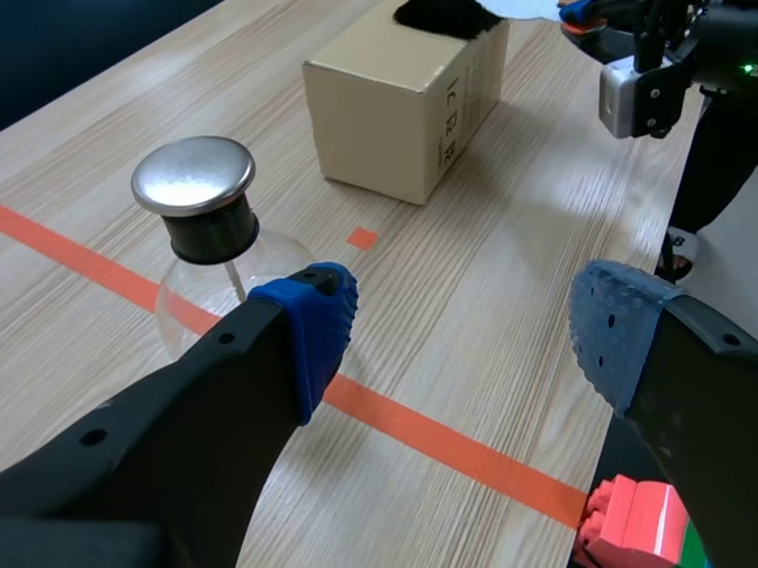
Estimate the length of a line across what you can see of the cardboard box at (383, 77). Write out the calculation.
True span ≈ 14.0 cm
Edge pixels: (333, 42), (470, 138)
Span in pixels = √((470 - 333)² + (138 - 42)²) = 167 px
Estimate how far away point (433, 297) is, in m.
0.358
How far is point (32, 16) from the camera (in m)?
0.539
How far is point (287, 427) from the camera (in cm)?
11.5
